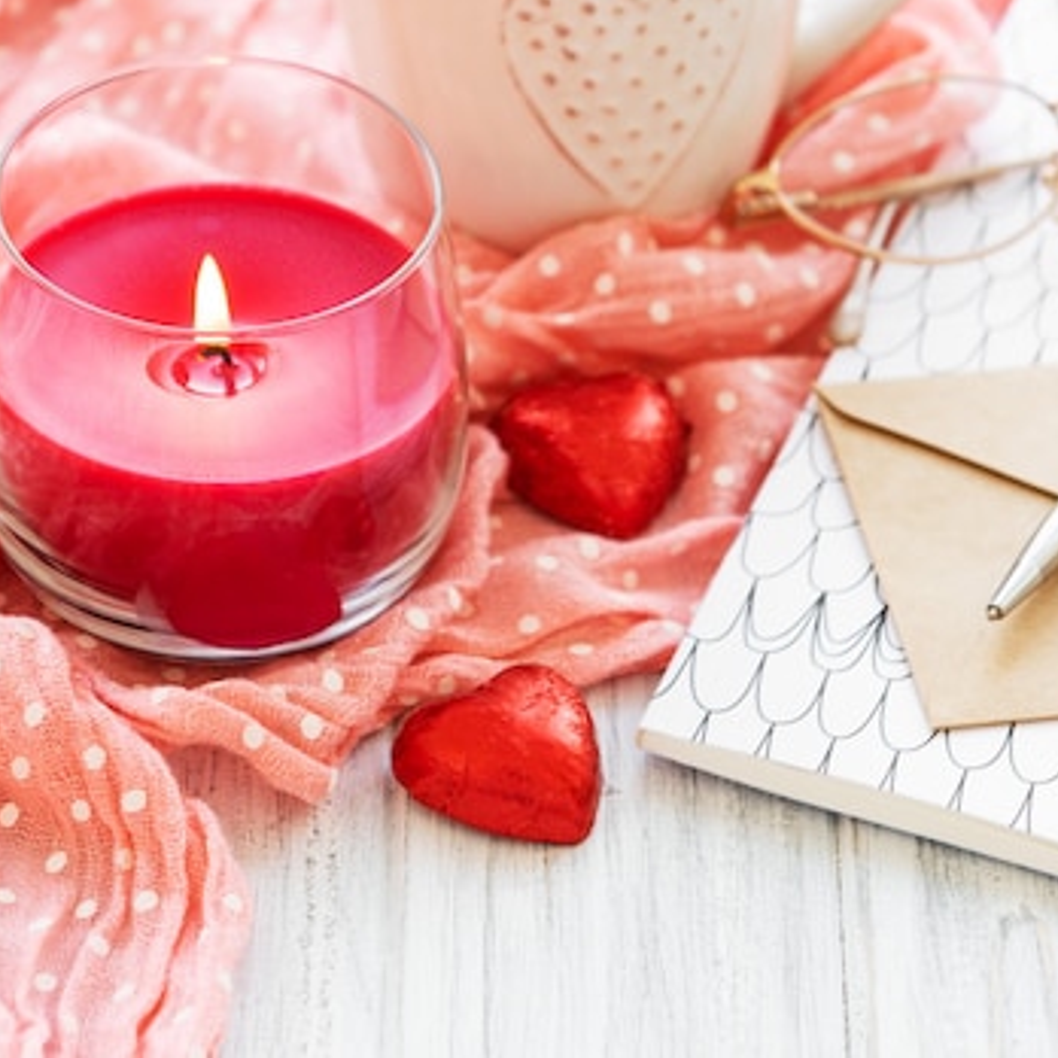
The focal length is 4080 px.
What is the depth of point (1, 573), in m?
0.70
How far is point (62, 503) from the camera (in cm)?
66.3
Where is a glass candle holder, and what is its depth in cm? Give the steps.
Location: (217, 357)
Opposite edges: (211, 65), (223, 655)
Span in the image = √((223 - 211)² + (655 - 65)²) = 590 px
Actual span ≈ 9.7 cm
Depth = focal length × actual span / span in the image = 4080 × 9.7 / 590 = 67.1 cm
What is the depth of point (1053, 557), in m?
0.68
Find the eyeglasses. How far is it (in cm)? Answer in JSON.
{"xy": [1035, 144], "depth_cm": 78.4}
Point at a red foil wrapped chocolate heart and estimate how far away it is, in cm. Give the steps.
Location: (506, 758)
Opposite edges: (393, 743), (603, 770)
Span in the image = √((603 - 393)² + (770 - 743)²) = 212 px
Actual span ≈ 3.4 cm
Depth = focal length × actual span / span in the image = 4080 × 3.4 / 212 = 65.4 cm
